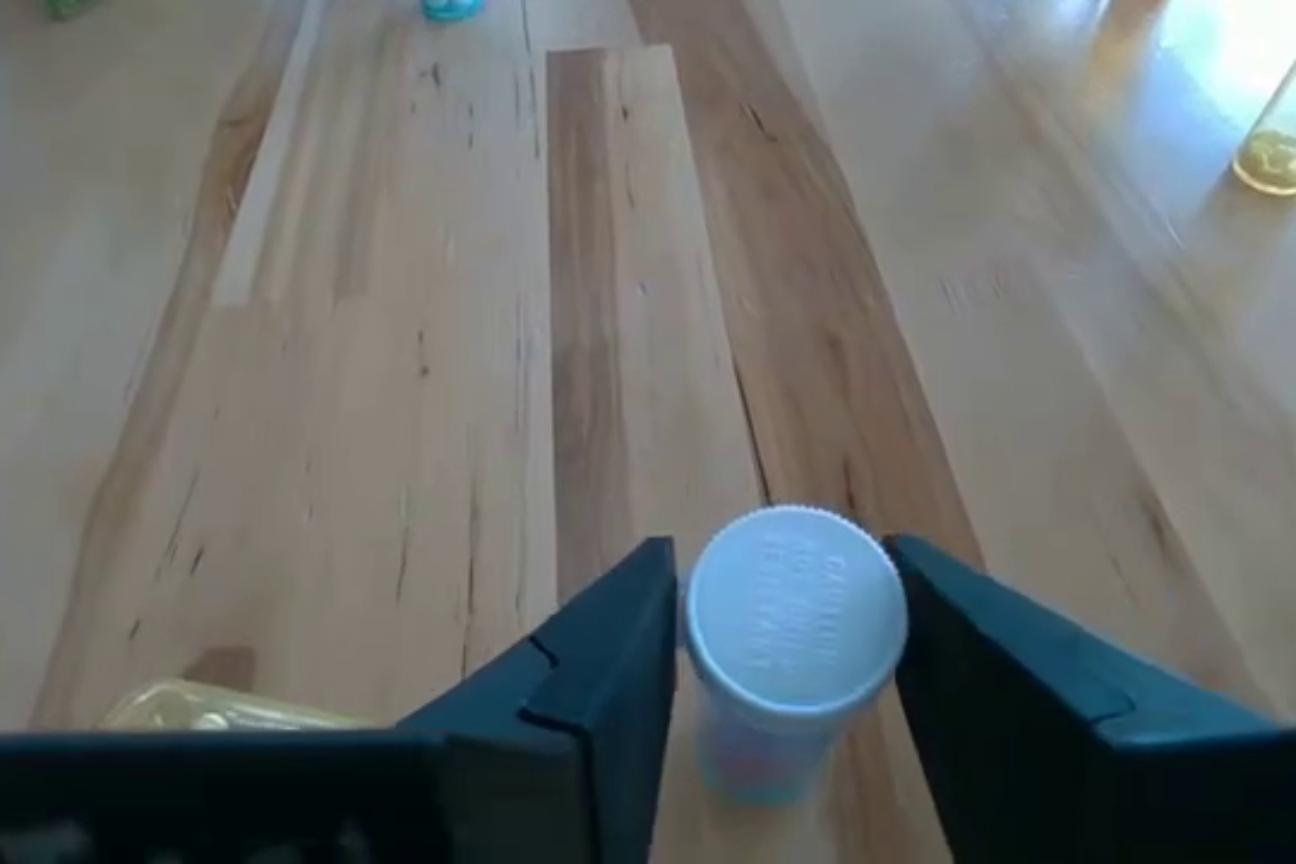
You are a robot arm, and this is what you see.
Planning a pinch grasp: is the white cap near (795, 596) narrower than the 0.05 m finger gap?
=> yep
Estimate how far from the lens the white cap near (795, 596) is. Measure in meters.
=> It's about 0.091 m away.
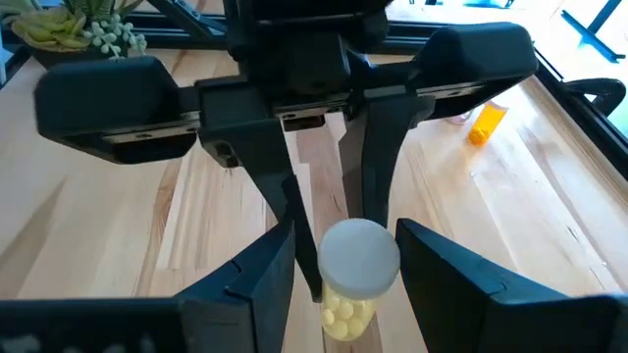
Estimate how far from the lens the white cap near (358, 251) is. Measure in meters.
=> It's about 0.100 m away.
